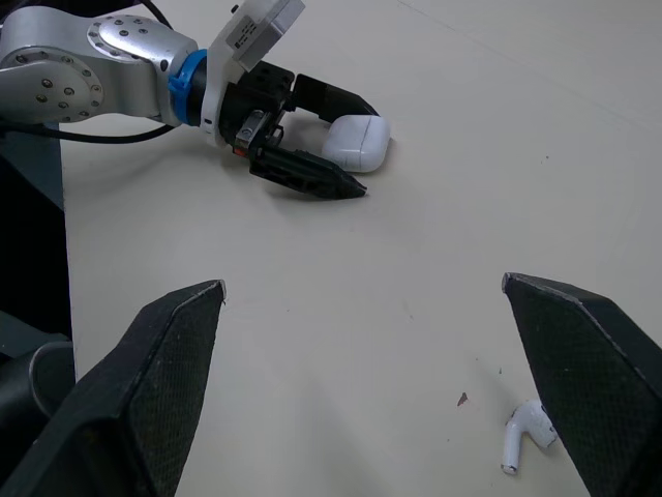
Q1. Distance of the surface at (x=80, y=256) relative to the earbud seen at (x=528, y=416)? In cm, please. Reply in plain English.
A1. Straight-line distance, the earbud seen at (x=528, y=416) to the surface at (x=80, y=256): 28.3 centimetres.

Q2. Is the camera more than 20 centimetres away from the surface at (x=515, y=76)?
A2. yes

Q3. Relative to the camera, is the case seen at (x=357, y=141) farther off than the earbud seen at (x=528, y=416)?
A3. yes

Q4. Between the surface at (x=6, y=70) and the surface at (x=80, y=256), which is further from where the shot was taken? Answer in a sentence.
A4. Between the surface at (x=6, y=70) and the surface at (x=80, y=256), the one that lies farther from the camera is the surface at (x=80, y=256).

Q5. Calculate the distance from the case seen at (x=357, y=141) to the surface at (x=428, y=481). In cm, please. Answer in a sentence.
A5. The vector from the case seen at (x=357, y=141) to the surface at (x=428, y=481) has a length of 20.5 centimetres.

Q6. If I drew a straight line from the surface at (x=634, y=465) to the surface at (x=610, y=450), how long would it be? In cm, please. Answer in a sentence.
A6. Measured in 3D, the distance from the surface at (x=634, y=465) to the surface at (x=610, y=450) is 0.5 centimetres.

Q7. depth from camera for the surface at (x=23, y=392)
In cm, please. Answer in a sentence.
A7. The estimated depth of the surface at (x=23, y=392) from the camera is 31.9 centimetres.

